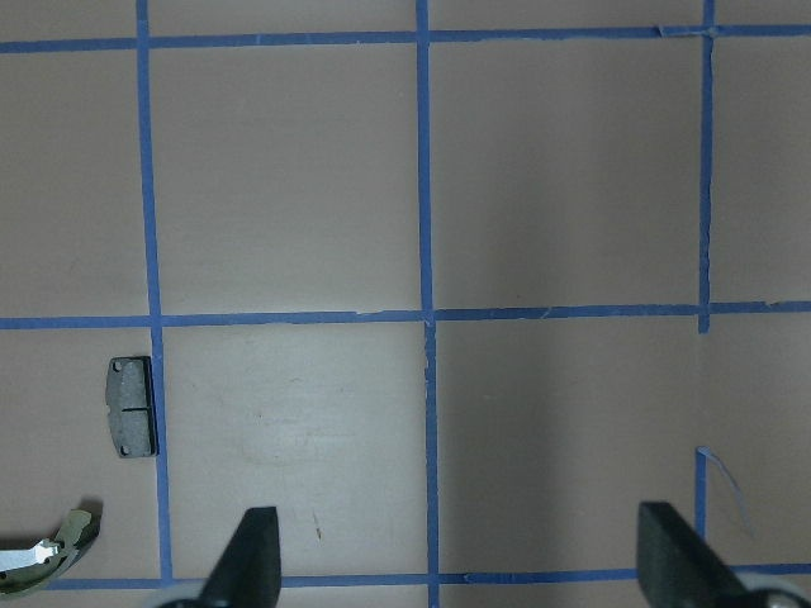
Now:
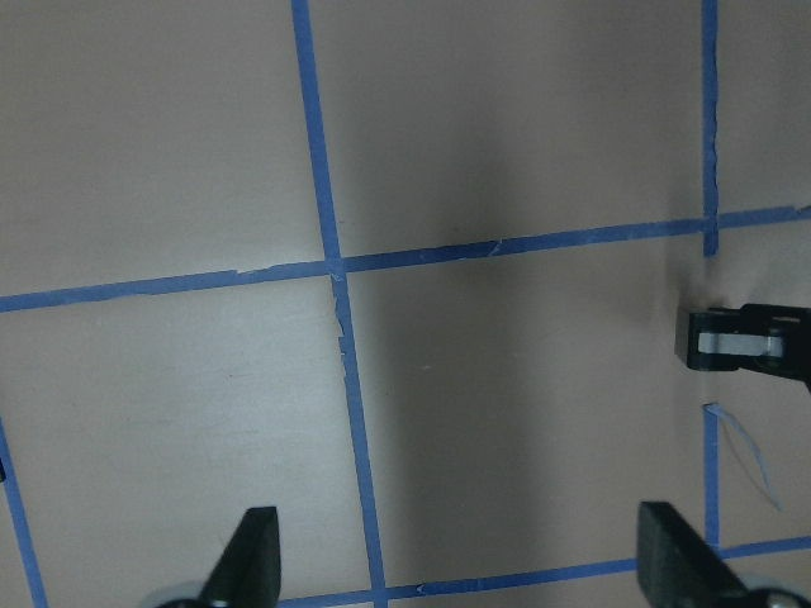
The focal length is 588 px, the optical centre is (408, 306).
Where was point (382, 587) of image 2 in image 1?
[436, 572]
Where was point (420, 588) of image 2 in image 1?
[466, 576]
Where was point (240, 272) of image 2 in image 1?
[359, 313]
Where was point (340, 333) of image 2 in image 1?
[426, 365]
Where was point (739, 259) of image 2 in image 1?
[724, 337]
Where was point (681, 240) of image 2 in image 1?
[681, 319]
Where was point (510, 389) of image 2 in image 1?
[548, 420]
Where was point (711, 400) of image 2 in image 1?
[702, 443]
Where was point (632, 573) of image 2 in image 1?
[635, 580]
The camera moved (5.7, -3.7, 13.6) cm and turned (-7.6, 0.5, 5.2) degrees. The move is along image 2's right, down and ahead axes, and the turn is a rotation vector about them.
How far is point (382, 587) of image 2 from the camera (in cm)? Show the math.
Match in image 1: (436, 572)
Lens distortion: small
Corrected for the turn = (436, 572) rotated by (7.6, -0.5, -5.2) degrees = (449, 480)
Disparity in y = 480 - 587 = -107 px
Pixels from centre = 480 - 306 = 174 px
Depth = (focal length * move down - pixels from centre * move ahead) / disparity = (588 * (-3.7) - 174 * 13.6) / (-107) = (-2175.6 - 2366.4) / (-107) = -4542 / (-107) = 42.4 cm
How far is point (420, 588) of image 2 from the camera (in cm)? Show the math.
Match in image 1: (466, 576)
Lens distortion: small
Corrected for the turn = (466, 576) rotated by (7.6, -0.5, -5.2) degrees = (478, 481)
Disparity in y = 481 - 588 = -107 px
Pixels from centre = 481 - 306 = 175 px
Depth = (focal length * move down - pixels from centre * move ahead) / disparity = (588 * (-3.7) - 175 * 13.6) / (-107) = (-2175.6 - 2380) / (-107) = -4555.6 / (-107) = 42.6 cm
